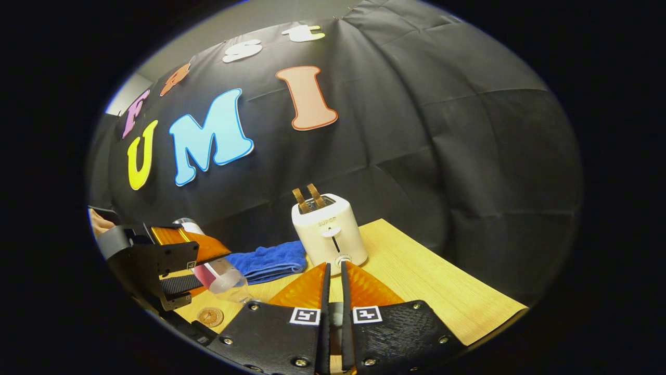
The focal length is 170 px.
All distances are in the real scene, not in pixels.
As the crow flies, the point at (244, 250) to the point at (366, 298) is 55.0 cm.
The z-distance from the camera to the point at (244, 250) is 52.1 cm.
From the lens, the point at (366, 298) is about 8.4 cm away.
The segment joining the point at (408, 274) and the point at (208, 130) has a length of 68.5 cm.
Between the point at (458, 208) and the point at (408, 274), the greater distance from the camera belongs to the point at (458, 208).
From the viewpoint of this photo, the point at (255, 273) is 36.9 cm away.
